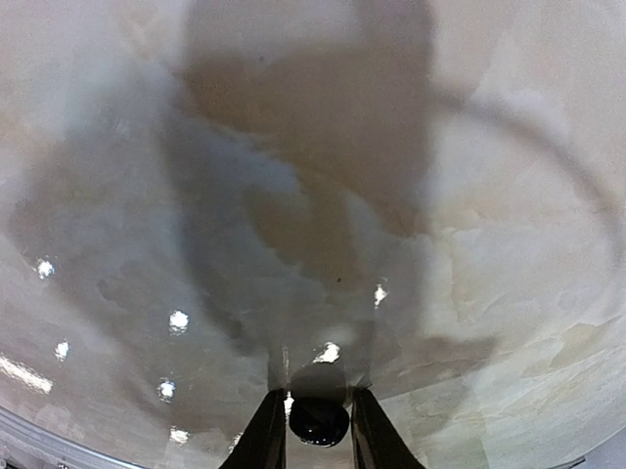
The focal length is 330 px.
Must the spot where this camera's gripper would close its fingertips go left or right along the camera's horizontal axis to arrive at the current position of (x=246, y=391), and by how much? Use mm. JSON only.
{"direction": "left", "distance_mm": 22}

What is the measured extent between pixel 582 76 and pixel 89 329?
131mm

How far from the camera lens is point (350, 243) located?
6.3 cm

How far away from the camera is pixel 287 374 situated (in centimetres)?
8.7

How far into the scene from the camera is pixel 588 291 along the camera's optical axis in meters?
0.077

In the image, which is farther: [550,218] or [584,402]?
[584,402]

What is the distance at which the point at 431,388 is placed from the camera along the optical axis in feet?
0.317

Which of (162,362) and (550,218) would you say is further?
(162,362)

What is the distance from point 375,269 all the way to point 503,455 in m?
0.213

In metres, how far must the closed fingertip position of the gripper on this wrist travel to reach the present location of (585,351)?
0.108

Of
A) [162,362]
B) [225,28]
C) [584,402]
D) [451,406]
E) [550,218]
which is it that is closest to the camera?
[225,28]

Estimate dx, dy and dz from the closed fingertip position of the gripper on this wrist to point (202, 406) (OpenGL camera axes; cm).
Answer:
(-3.9, -0.6, -0.5)

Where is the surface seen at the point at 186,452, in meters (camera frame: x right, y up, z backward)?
(-0.062, -0.106, -0.129)

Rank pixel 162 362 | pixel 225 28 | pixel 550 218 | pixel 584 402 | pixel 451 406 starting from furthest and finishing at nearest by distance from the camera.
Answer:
1. pixel 584 402
2. pixel 451 406
3. pixel 162 362
4. pixel 550 218
5. pixel 225 28

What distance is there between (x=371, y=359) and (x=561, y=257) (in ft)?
0.187

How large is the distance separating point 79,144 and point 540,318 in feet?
0.397

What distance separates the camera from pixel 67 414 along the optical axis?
0.115m

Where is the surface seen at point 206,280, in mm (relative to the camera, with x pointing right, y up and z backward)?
(-22, -10, -67)

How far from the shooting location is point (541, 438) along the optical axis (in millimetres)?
161

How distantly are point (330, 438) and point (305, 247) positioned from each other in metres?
0.064

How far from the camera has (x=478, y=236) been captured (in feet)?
0.207

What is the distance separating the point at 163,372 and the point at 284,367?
0.122 feet

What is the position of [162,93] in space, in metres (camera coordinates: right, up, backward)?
(-0.024, 0.022, -0.046)

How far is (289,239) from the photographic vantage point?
0.203 ft

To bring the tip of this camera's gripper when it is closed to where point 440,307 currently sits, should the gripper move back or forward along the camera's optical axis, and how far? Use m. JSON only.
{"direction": "back", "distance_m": 0.019}

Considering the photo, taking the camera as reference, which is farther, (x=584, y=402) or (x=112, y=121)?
(x=584, y=402)

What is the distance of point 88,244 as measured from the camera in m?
0.061
